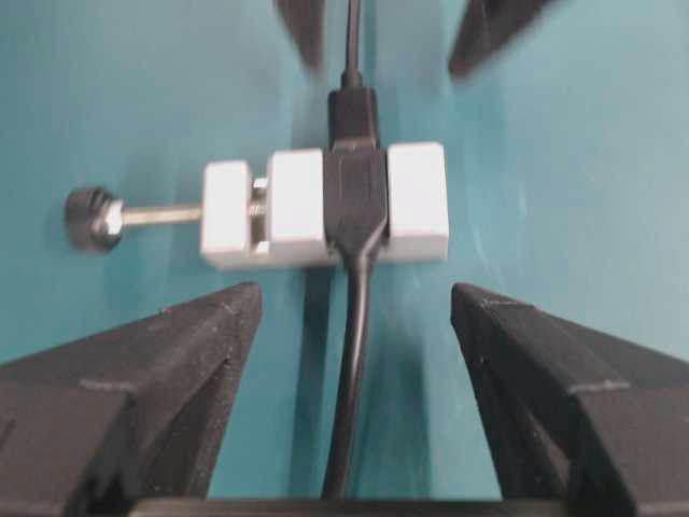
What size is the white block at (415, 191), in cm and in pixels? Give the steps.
Actual size ≈ 2.9 cm
Opposite edges: (415, 143), (415, 260)
Size in the image = 260 − 143 = 117 px
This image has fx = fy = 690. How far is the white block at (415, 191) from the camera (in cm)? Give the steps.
Distance = focal length × actual size ÷ size in the image = 690 × 2.9 ÷ 117 = 17.1 cm
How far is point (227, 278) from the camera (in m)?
0.192
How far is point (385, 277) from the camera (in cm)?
18.6
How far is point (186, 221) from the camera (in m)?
0.199
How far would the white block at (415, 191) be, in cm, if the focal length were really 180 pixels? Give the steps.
Distance = focal length × actual size ÷ size in the image = 180 × 2.9 ÷ 117 = 4.5 cm
